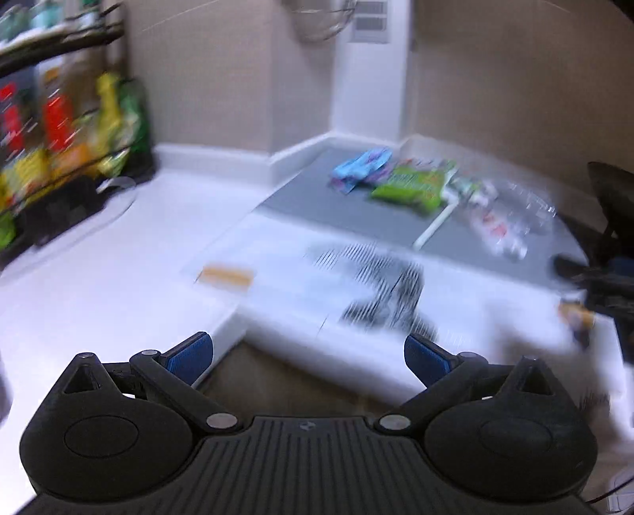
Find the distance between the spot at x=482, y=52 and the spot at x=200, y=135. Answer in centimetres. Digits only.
61.5

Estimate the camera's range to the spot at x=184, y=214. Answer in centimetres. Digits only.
53.7

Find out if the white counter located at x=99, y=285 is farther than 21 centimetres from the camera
Yep.

